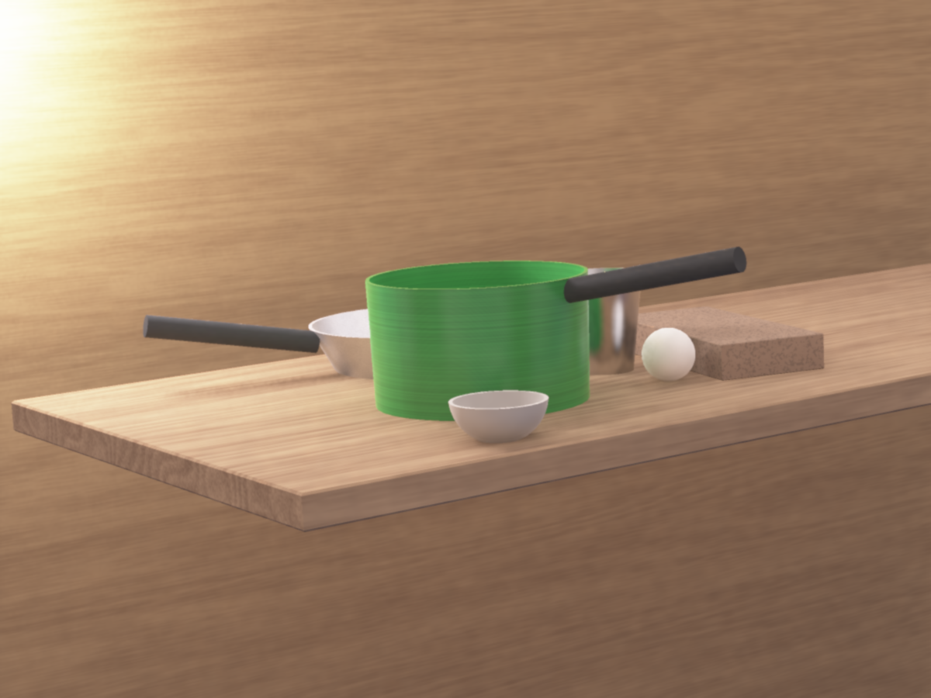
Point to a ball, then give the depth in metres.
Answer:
(668, 354), 1.884 metres

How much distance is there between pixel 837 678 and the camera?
2.948 meters

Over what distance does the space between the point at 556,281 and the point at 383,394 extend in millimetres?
186

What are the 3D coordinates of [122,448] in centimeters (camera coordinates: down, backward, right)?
(8.6, -177.7, -29.6)

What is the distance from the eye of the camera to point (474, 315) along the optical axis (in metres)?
1.749

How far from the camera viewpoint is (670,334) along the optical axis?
6.207ft

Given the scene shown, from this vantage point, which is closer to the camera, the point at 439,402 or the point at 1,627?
the point at 439,402

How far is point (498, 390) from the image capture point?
1762 mm

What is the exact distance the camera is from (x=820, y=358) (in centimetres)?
193.3

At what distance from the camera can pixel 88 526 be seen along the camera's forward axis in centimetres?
226.3

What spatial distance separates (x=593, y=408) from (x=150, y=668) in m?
0.770

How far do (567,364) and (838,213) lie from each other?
1.164 m

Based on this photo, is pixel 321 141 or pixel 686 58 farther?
pixel 686 58

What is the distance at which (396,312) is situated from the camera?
1779 millimetres

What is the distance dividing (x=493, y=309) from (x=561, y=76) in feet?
2.874

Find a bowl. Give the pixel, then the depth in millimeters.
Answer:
(499,414), 1640 millimeters

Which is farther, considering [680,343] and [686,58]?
[686,58]

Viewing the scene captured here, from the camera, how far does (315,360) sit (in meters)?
2.136

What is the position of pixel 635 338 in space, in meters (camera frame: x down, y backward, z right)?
(-0.010, -1.973, 0.164)
